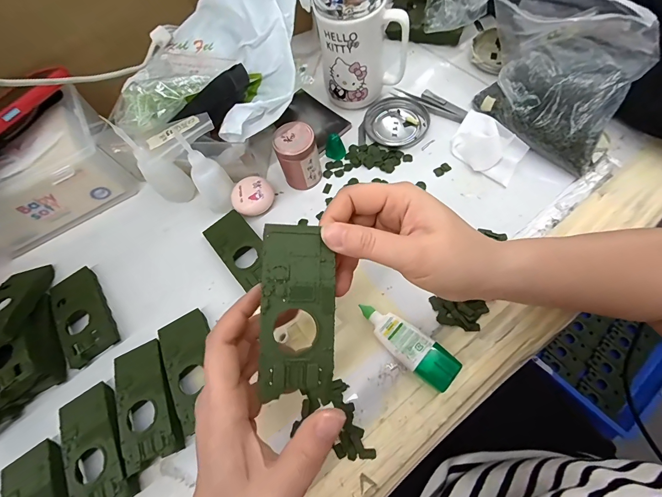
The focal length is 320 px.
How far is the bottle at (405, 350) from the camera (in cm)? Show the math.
Edge pixels: (358, 305), (455, 377)
Real size ≈ 10.8 cm
Size in the image = √((455 - 358)² + (377 - 305)²) = 121 px
Distance = focal length · real size / size in the image = 320 · 10.8 / 121 = 28.6 cm
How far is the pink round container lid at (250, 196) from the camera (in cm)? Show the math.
Edge pixels: (231, 196), (274, 196)
Real size ≈ 5.0 cm
Size in the image = 274 - 231 = 43 px
Distance = focal length · real size / size in the image = 320 · 5.0 / 43 = 37.2 cm
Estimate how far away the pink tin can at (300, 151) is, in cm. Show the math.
Edge pixels: (289, 122), (304, 190)
Real size ≈ 7.8 cm
Size in the image = √((304 - 289)² + (190 - 122)²) = 70 px
Distance = focal length · real size / size in the image = 320 · 7.8 / 70 = 35.7 cm
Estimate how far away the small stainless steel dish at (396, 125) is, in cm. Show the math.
Edge pixels: (362, 122), (429, 122)
Real size ≈ 8.5 cm
Size in the image = 429 - 362 = 67 px
Distance = focal length · real size / size in the image = 320 · 8.5 / 67 = 40.6 cm
